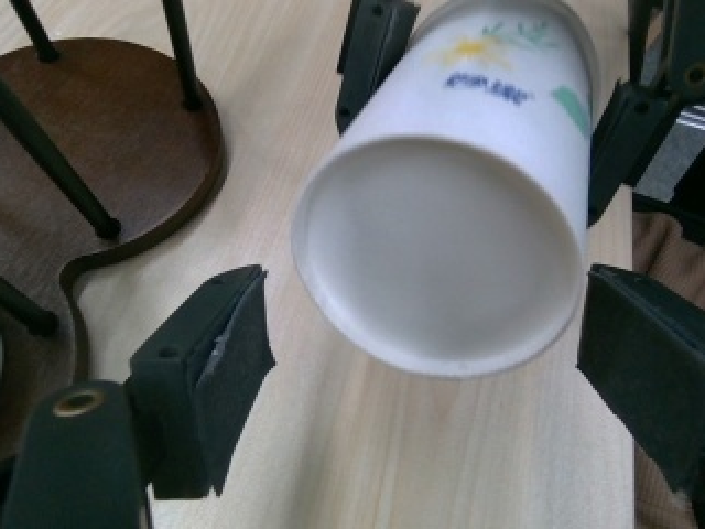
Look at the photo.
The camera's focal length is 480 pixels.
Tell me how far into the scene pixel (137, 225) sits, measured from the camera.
0.175 m
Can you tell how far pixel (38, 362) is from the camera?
0.151 m
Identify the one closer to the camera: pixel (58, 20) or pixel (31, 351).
Pixel (31, 351)
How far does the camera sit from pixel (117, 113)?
0.195 m
